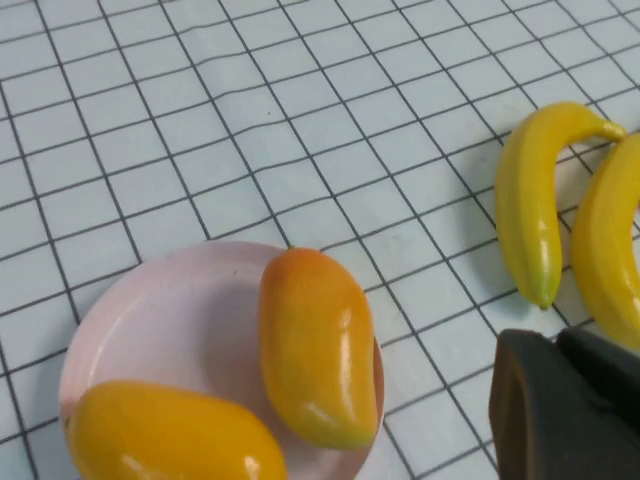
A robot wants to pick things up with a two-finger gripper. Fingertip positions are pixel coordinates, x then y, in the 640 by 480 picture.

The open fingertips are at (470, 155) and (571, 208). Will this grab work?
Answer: Yes

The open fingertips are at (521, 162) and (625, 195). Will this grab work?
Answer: No

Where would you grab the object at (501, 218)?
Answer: [[478, 164], [562, 203]]

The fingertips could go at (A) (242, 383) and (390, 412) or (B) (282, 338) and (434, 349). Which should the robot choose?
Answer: A

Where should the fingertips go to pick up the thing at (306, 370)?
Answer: [[237, 345], [391, 352]]

